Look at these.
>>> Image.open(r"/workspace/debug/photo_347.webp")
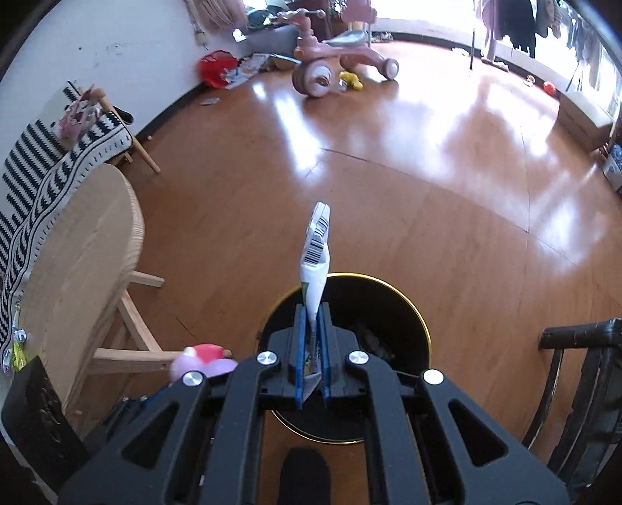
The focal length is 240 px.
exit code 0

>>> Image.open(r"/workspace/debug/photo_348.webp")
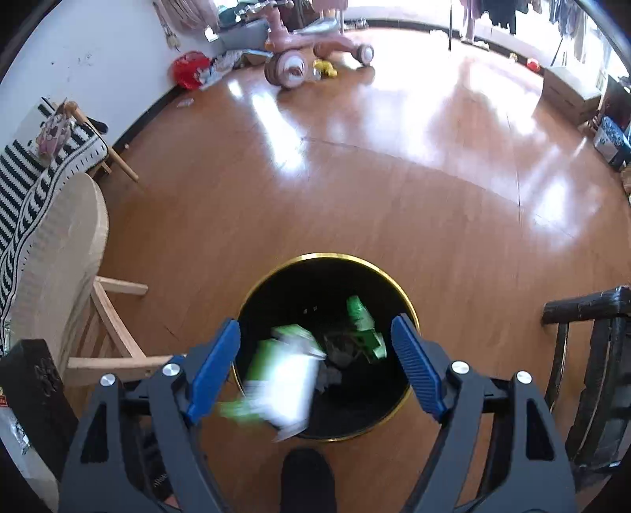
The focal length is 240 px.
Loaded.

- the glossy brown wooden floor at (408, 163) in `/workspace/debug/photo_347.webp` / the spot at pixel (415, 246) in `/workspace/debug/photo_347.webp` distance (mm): 343
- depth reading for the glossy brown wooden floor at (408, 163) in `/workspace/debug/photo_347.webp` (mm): 763
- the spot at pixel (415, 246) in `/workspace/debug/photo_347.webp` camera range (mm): 619
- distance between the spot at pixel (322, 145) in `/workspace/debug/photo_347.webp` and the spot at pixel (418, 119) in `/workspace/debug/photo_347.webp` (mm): 484
